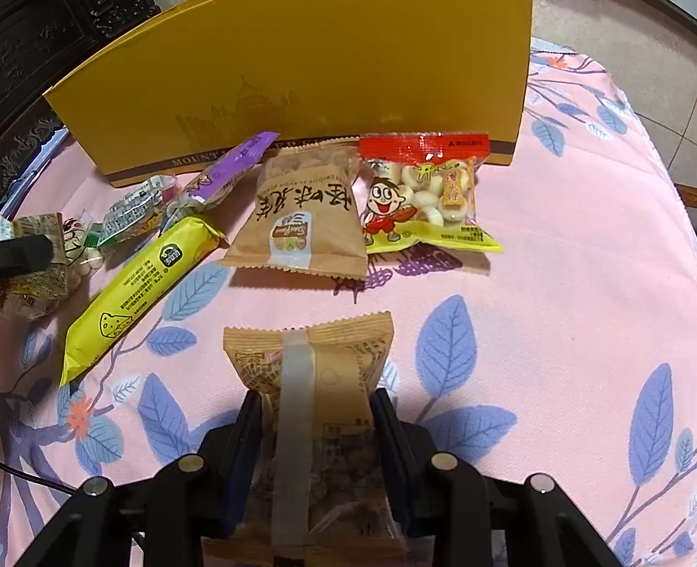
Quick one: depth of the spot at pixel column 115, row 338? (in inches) The spot at pixel column 115, row 338 sits about 6.0in away.
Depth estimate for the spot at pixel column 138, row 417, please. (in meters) It's 0.131m away.
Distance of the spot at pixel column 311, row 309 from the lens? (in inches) Roughly 6.0in.
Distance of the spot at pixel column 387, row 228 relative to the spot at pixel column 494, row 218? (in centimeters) I'd say 6.3cm.
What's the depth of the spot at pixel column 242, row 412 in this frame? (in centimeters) Somewhere near 9.1cm.
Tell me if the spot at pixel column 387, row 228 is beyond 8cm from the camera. Yes
